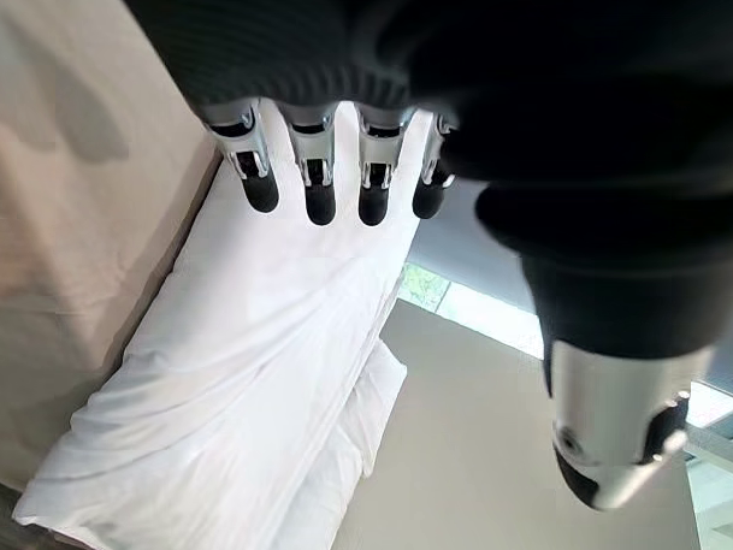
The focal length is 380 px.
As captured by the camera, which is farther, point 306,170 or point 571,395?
point 306,170

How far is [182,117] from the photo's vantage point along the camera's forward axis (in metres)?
0.31

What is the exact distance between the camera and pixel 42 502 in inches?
12.21

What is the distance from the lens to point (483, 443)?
41.50 inches

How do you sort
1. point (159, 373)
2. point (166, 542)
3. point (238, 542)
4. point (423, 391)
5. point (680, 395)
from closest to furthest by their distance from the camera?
point (680, 395) < point (159, 373) < point (166, 542) < point (238, 542) < point (423, 391)

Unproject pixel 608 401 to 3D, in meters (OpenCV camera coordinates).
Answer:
(0.045, 0.023, 0.068)

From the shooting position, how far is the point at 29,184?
0.23m

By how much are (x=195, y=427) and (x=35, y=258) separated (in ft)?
0.65

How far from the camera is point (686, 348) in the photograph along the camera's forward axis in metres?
0.06

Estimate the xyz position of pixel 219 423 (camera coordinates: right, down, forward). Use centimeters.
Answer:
(-15.8, 16.0, 40.0)

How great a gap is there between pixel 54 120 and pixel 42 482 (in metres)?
0.29

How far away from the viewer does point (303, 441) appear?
0.78 m

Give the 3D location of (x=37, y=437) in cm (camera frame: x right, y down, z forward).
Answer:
(-33.9, 16.8, 38.3)

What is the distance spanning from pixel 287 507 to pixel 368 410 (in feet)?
1.05

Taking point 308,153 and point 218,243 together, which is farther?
point 218,243

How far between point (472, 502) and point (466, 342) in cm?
46.9

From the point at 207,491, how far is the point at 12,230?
13.87 inches

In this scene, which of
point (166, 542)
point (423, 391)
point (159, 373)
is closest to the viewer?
point (159, 373)

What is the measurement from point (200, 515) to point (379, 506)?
592 millimetres

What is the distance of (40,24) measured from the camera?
0.698 feet

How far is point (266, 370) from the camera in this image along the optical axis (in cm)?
46.4

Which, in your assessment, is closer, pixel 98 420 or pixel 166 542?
pixel 98 420

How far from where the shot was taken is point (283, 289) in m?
0.43
